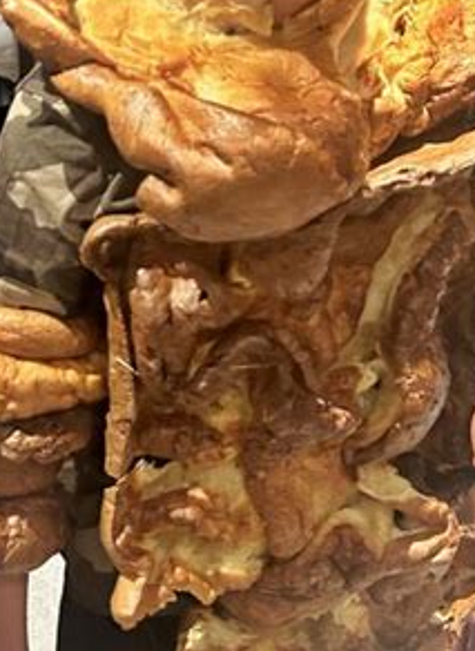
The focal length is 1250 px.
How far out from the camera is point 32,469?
2.43ft

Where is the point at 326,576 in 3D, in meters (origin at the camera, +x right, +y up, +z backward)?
(0.05, -0.15, -0.78)

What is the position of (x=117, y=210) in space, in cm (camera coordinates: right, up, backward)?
(-6, 6, -67)

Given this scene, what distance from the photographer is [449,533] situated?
0.82m

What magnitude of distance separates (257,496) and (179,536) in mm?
53

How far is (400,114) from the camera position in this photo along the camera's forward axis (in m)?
0.71

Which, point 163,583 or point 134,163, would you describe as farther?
point 163,583

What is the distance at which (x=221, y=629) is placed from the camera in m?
0.80

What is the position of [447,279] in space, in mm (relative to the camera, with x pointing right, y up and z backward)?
(127, 28, -758)

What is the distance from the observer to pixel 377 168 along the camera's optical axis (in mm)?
705

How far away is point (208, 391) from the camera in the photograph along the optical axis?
0.71 meters

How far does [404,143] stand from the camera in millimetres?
732

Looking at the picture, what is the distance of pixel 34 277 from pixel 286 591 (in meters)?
0.25

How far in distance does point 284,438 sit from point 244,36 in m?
0.23

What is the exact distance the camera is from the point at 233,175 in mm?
621

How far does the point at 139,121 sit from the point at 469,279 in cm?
27

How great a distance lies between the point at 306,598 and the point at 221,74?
33 cm

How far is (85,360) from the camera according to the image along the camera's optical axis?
2.37ft

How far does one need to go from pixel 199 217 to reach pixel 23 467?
0.20 m

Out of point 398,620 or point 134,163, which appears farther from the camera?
point 398,620

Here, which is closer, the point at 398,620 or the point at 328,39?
the point at 328,39
